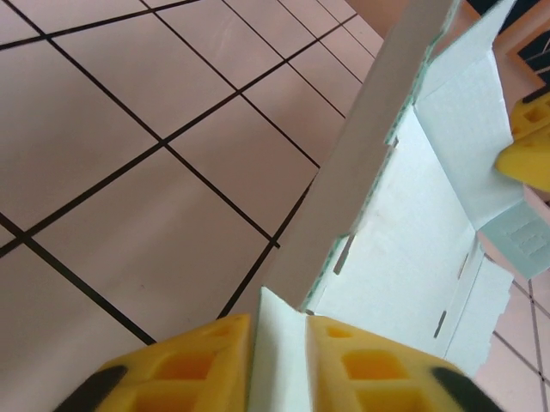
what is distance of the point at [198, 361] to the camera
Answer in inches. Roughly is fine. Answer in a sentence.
The camera is 3 inches from the point at [198, 361].

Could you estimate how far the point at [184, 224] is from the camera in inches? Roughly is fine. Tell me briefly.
8 inches.

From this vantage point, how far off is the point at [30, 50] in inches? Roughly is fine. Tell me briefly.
8 inches, roughly.

